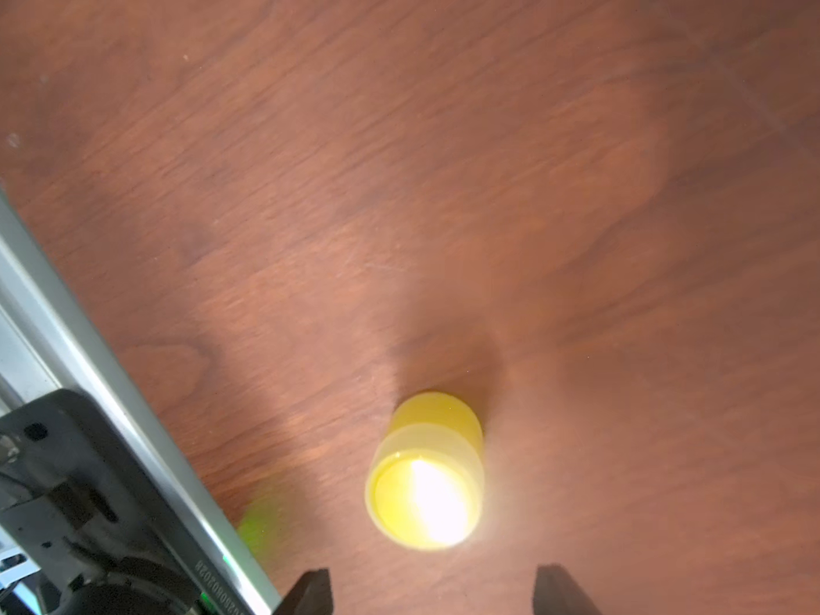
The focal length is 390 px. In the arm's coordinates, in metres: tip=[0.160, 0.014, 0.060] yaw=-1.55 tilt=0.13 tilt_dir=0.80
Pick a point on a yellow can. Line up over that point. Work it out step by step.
Yellow can: at (426, 477)
Where the gripper would land: (443, 525)
Error right in the picture ≈ -0.005 m
Error up in the picture ≈ 0.014 m
Picture right, in the arm's axes = (cos(yaw), sin(yaw)) = (cos(-1.55), sin(-1.55)) = (0.021, -1.000)
Picture up, in the arm's axes = (-sin(yaw), cos(yaw)) = (1.000, 0.021)
Move = error right · picture right + error up · picture up = -0.005 · (0.021, -1.000) + 0.014 · (1.000, 0.021) = (0.014, 0.005) m
Goal = tip + move = (0.160, 0.014) + (0.014, 0.005) = (0.174, 0.019) m
Distance to move = √(0.014² + 0.005²) = 0.015 m
Lined up before moving (within 0.02 m)? 0.015 < 0.02, so yes
